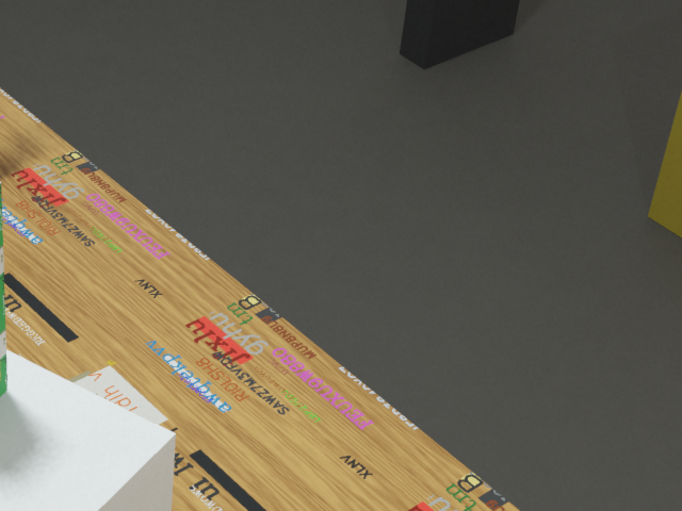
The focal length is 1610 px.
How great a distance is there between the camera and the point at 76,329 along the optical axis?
5.498 feet

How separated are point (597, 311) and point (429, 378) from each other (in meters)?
0.368

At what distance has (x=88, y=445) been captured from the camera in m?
1.165

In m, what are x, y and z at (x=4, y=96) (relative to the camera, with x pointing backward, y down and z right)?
(-2.014, -0.200, -0.422)

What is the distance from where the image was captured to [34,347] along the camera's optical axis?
164.7 centimetres

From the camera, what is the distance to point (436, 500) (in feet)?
5.032

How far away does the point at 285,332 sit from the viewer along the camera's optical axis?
5.599ft

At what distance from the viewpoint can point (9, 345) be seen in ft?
5.397

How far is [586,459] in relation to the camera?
2.513 m

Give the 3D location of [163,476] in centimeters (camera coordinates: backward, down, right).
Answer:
(-119.4, 16.4, -13.2)

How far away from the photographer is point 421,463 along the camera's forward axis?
1571mm

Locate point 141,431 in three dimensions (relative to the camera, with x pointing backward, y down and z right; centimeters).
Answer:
(-118.1, 13.0, -14.7)

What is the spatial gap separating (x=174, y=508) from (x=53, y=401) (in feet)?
1.066

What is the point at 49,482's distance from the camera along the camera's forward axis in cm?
113.1

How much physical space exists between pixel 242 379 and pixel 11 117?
21.39 inches
